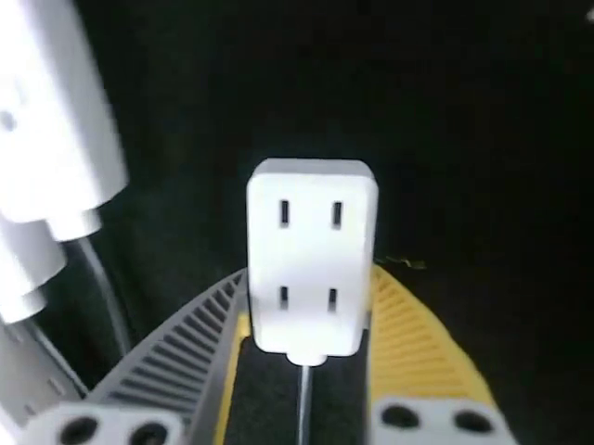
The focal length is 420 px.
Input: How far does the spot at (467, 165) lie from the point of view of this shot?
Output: It's roughly 11.9 cm from the lens.
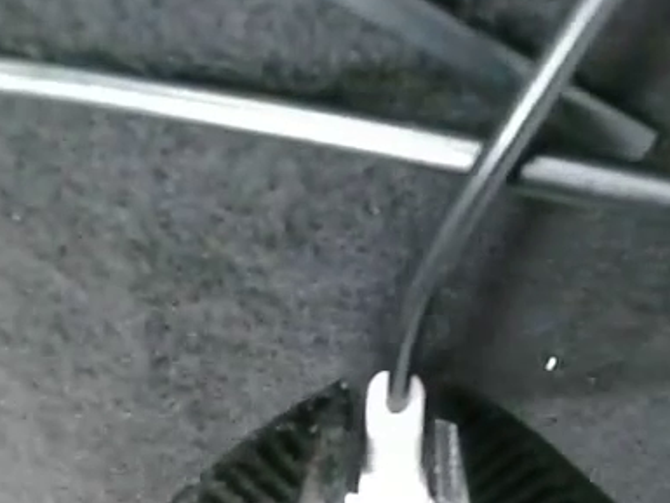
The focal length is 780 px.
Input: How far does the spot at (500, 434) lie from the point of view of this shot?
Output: It's roughly 11.4 cm from the lens.
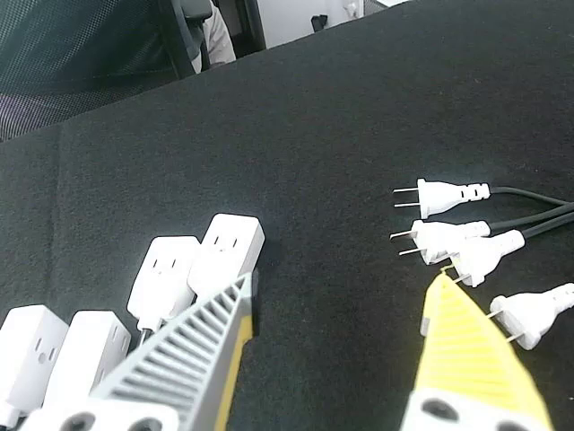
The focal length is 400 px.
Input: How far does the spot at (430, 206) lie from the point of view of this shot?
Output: It's roughly 25.2 cm from the lens.
